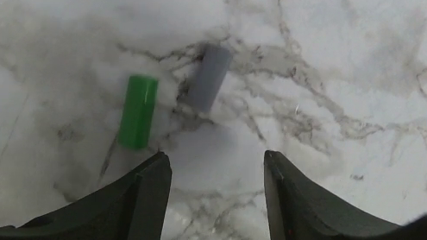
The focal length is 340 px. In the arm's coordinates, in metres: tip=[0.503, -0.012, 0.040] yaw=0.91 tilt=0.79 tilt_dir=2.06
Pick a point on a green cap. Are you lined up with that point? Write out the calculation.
Green cap: at (138, 110)
Spot straight below the gripper: (204, 150)
Error right in the image ~ -0.031 m
Error up in the image ~ 0.022 m
Image right, in the arm's axes = (cos(yaw), sin(yaw)) = (cos(0.91), sin(0.91)) = (0.614, 0.790)
Image up, in the arm's axes = (-sin(yaw), cos(yaw)) = (-0.790, 0.614)
Move = error right * image right + error up * image up = -0.031 * (0.614, 0.790) + 0.022 * (-0.790, 0.614) = (-0.036, -0.011) m
Target = tip + move = (0.503, -0.012) + (-0.036, -0.011) = (0.467, -0.023) m
Length of the move = sqrt((-0.036)**2 + (-0.011)**2) = 0.038 m
Lined up (within 0.02 m)? 0.038 >= 0.02, so no
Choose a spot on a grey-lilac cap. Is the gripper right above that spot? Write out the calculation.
Grey-lilac cap: at (206, 78)
Spot straight below the gripper: (204, 150)
Error right in the image ~ 0.001 m
Error up in the image ~ 0.035 m
Image right, in the arm's axes = (cos(yaw), sin(yaw)) = (cos(0.91), sin(0.91)) = (0.614, 0.790)
Image up, in the arm's axes = (-sin(yaw), cos(yaw)) = (-0.790, 0.614)
Move = error right * image right + error up * image up = 0.001 * (0.614, 0.790) + 0.035 * (-0.790, 0.614) = (-0.027, 0.022) m
Target = tip + move = (0.503, -0.012) + (-0.027, 0.022) = (0.476, 0.010) m
Length of the move = sqrt((-0.027)**2 + 0.022**2) = 0.035 m
Lined up (within 0.02 m)? 0.035 >= 0.02, so no
